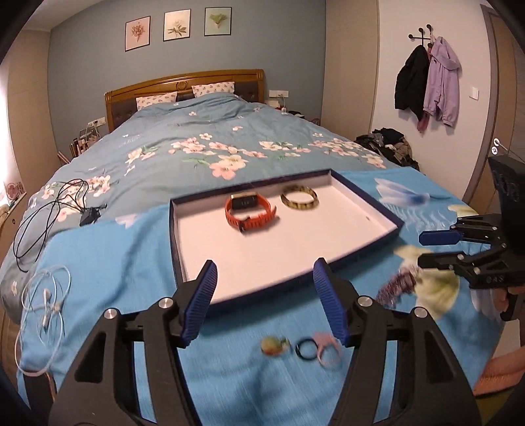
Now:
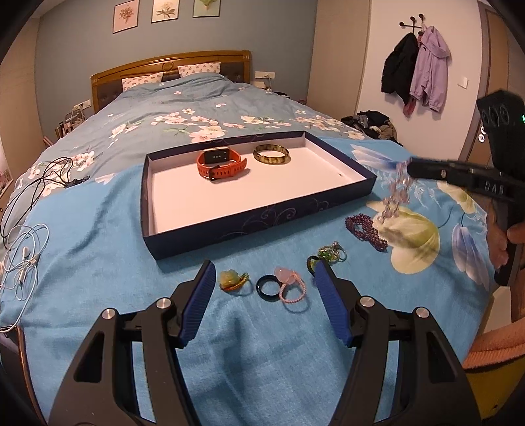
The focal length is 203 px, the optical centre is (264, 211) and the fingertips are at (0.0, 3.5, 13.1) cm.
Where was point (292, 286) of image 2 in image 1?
[329, 347]
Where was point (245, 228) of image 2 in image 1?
[283, 290]
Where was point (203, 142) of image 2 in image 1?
[229, 185]
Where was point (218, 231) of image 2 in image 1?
[257, 296]
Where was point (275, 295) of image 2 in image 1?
[313, 356]
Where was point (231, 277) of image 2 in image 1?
[272, 342]
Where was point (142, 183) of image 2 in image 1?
[170, 235]
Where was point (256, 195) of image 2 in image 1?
[290, 251]
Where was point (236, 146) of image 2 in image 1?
[263, 189]
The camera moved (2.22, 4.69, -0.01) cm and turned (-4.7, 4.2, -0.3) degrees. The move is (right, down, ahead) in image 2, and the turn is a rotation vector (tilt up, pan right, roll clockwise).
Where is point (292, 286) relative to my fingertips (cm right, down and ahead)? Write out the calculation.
Same point in image 1: (329, 347)
Lens distortion: too large to triangulate
Depth ≈ 16.1 cm
Right of the camera ≈ 2.4 cm
Down from the camera ≈ 6.3 cm
From the fingertips = (right, down, depth) − fingertips = (2.4, 6.3, 16.1) − (0.0, 3.5, 13.1) = (2.4, 2.8, 3.0) cm
Would closing now pinch that exact spot? no
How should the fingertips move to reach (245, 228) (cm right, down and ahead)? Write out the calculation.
Same point in image 1: (283, 290)
Lens distortion: too large to triangulate
Depth ≈ 19.4 cm
Right of the camera = (x − centre x) × depth ÷ focal length = (245 − 264) × 19.4 ÷ 203 = -1.8 cm
Down from the camera = (y − centre y) × depth ÷ focal length = (228 − 211) × 19.4 ÷ 203 = 1.6 cm
From the fingertips = (right, down, depth) − fingertips = (-1.8, 1.6, 19.4) − (0.0, 3.5, 13.1) = (-1.8, -1.9, 6.3) cm
Would closing now pinch that exact spot? no
